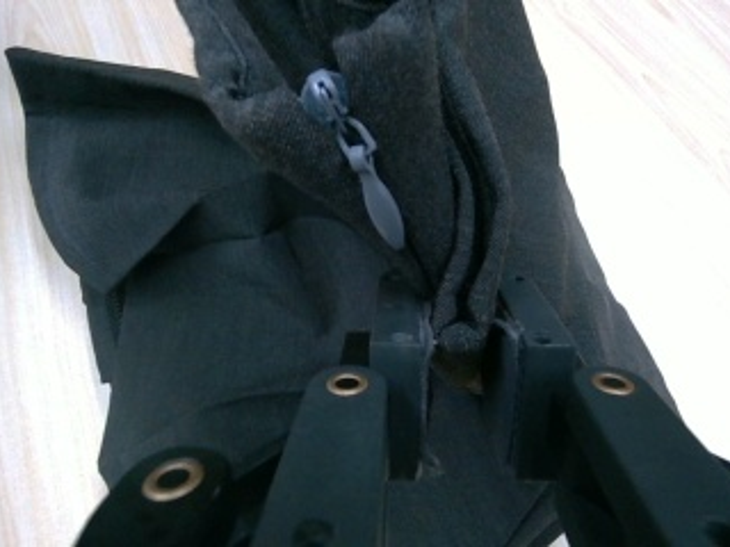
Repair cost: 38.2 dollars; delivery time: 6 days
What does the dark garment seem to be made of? It seems to be made of woven fabric.
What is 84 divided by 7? 12
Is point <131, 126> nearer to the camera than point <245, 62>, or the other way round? Point <245, 62>
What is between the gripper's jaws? a fold of the dark fabric
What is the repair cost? 38.2 dollars
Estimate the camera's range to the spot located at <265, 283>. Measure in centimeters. 24.7 centimetres
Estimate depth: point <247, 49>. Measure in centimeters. 9.1 centimetres
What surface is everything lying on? a light, wood-grain surface
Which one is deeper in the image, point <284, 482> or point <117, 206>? Point <117, 206>
